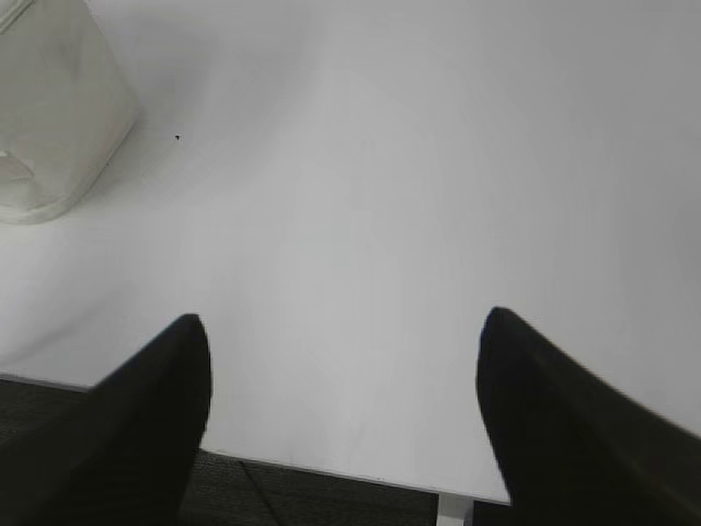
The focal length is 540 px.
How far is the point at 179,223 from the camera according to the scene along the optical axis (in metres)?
0.365

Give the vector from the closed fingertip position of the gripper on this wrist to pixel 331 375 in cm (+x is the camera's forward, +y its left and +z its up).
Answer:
(19.3, 1.1, -5.2)

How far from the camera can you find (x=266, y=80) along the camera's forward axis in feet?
1.406

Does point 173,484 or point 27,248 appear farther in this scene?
point 27,248

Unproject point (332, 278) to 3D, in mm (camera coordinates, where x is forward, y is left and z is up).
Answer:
(345, 13, -23)

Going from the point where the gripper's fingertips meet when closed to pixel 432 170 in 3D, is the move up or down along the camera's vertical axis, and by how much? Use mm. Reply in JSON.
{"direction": "up", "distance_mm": 78}

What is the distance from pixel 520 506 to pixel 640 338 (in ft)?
0.869

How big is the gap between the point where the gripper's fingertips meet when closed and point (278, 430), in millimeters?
199

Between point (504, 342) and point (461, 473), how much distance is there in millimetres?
214

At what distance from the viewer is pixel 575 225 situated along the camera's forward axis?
0.364 metres

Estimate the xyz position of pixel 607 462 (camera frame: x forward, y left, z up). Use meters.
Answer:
(0.068, -0.032, -0.028)

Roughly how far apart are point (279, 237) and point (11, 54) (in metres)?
0.176

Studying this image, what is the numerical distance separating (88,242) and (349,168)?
18.3 cm

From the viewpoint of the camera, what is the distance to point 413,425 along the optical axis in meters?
0.301

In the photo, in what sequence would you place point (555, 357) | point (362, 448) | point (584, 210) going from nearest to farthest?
point (555, 357), point (362, 448), point (584, 210)

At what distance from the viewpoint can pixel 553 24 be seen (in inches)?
18.05

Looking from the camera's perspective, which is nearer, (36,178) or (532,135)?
(36,178)

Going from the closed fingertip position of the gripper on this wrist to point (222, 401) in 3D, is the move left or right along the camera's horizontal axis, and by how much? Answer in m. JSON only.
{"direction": "left", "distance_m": 0.073}

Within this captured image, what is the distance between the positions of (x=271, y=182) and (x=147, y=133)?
0.105m

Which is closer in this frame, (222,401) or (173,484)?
(173,484)

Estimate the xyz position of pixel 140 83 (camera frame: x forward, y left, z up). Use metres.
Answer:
(0.426, 0.167, 0.125)

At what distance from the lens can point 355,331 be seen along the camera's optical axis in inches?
12.89

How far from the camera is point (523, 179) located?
38.2 cm

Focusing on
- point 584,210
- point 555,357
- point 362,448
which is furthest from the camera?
point 584,210

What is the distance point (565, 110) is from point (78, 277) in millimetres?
365

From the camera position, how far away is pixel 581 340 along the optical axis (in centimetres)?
32.5

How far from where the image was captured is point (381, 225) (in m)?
0.364
